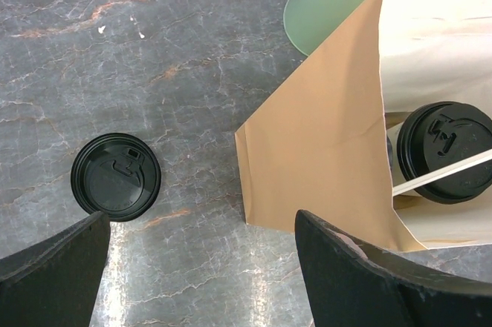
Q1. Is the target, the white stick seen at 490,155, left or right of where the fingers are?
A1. right

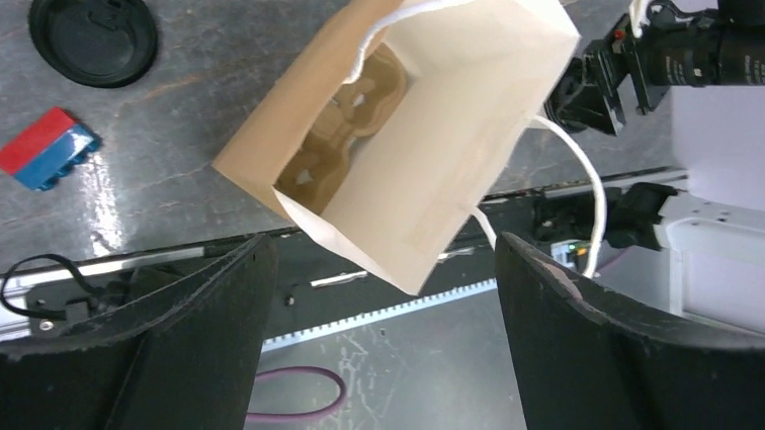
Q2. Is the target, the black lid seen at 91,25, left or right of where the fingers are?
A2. left

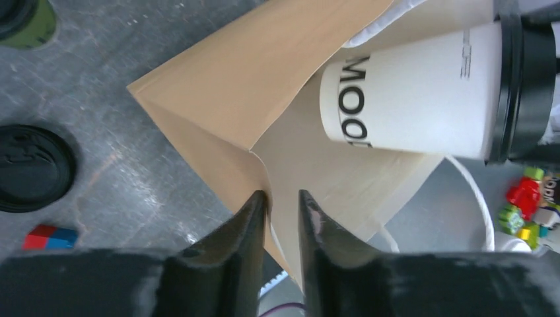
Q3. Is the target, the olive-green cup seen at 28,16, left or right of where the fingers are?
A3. left

